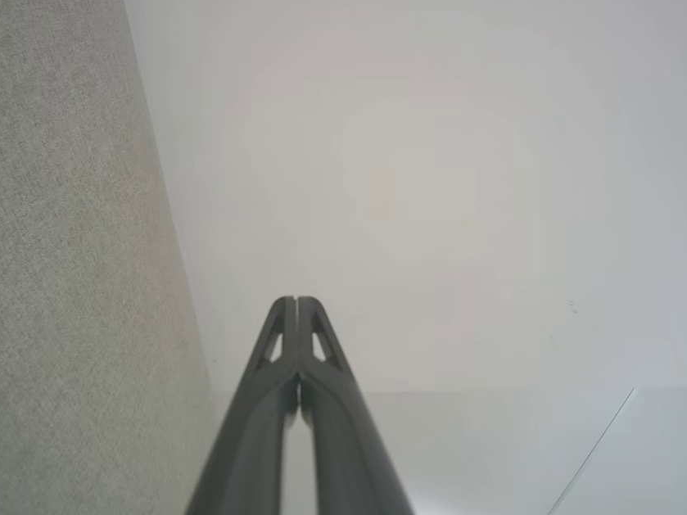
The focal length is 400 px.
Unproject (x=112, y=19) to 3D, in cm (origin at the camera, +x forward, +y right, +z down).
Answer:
(27.4, -17.1, -17.8)

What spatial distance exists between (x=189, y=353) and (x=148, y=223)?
6.97 inches

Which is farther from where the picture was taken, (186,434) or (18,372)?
(186,434)

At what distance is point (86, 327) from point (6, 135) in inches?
4.65

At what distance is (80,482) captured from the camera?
0.23 m

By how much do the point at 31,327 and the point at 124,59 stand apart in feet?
0.73

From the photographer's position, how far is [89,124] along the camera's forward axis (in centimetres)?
23.7

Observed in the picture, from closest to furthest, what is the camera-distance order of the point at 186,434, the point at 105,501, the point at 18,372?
1. the point at 18,372
2. the point at 105,501
3. the point at 186,434

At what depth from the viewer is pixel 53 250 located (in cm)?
20.1

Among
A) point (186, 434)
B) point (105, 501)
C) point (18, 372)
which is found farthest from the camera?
point (186, 434)

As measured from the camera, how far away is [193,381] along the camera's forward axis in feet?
1.49

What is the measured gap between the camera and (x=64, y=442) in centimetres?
21.0

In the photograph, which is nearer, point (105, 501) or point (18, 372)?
point (18, 372)

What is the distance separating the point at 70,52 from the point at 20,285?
0.14 m

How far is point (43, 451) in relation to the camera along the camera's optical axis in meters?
0.19

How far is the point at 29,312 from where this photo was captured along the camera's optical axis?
7.18 inches

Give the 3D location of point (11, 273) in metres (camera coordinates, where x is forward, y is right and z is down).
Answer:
(0.170, -0.153, 0.008)

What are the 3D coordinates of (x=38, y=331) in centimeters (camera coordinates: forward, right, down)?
(18.9, -15.4, 3.8)

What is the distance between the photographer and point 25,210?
0.585 ft

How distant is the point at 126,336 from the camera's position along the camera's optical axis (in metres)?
0.28

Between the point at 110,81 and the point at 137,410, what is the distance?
0.25 m

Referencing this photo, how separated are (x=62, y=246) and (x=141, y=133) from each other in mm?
155
